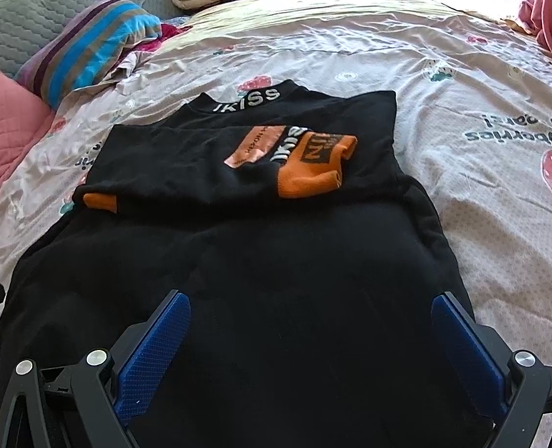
Query: Give the depth of the spot at pixel 432,354 relative to the camera. Measure in inches.
Result: 5.1 in.
Query: Quick one: depth of the spot at pixel 155,27? Measure in inches.
Result: 35.9 in.
Query: Compute the norm of the vector from the spot at pixel 202,178 to the spot at pixel 425,263. Measure in inches.
Result: 8.1 in.
Query: Give me the range from the camera to the spot at pixel 133,73. Measure in inches.
Result: 27.5 in.
